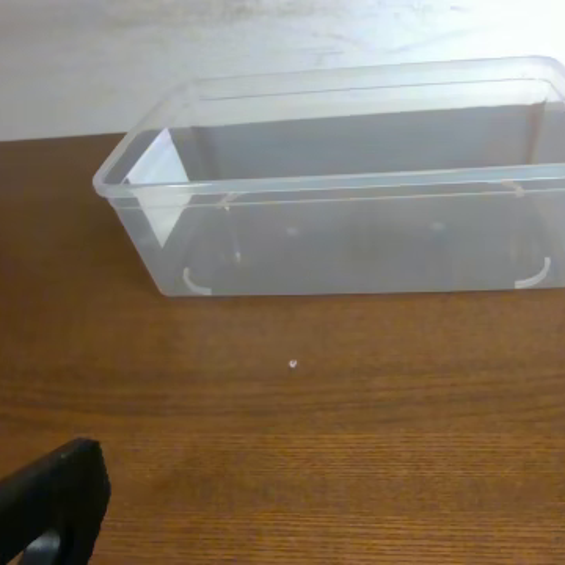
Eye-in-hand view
- Relative to my gripper, is the container at <400, 178> on the left or the right?
A. right
B. left
- A. right
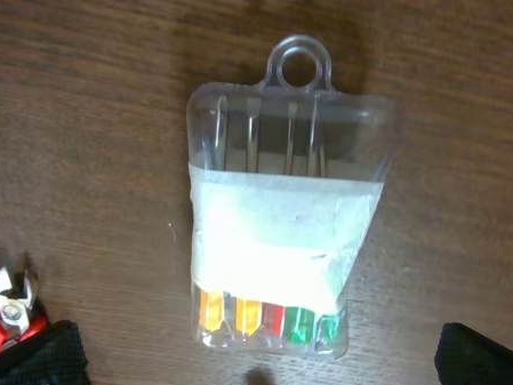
- Relative to my gripper, is the pliers at <16, 320> on the left or the right?
A. left
B. right
- A. left
